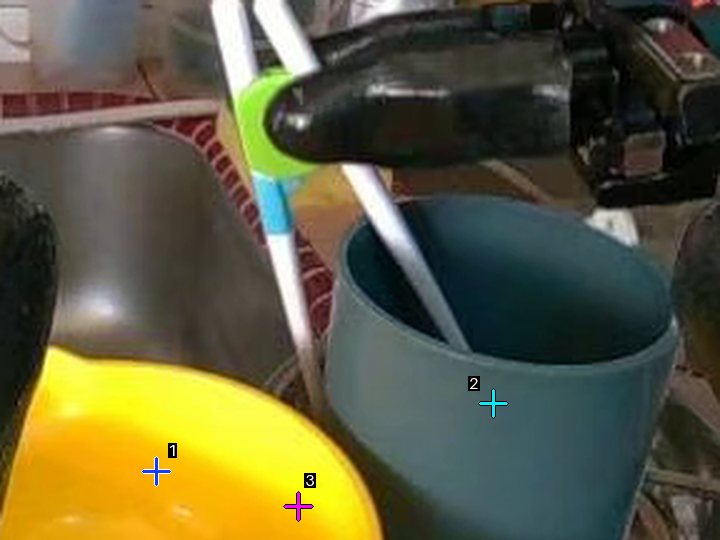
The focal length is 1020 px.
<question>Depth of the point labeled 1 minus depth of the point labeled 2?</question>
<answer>33 mm</answer>
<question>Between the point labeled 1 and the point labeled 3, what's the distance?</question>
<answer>39 mm</answer>
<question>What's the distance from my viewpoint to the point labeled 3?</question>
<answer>233 mm</answer>
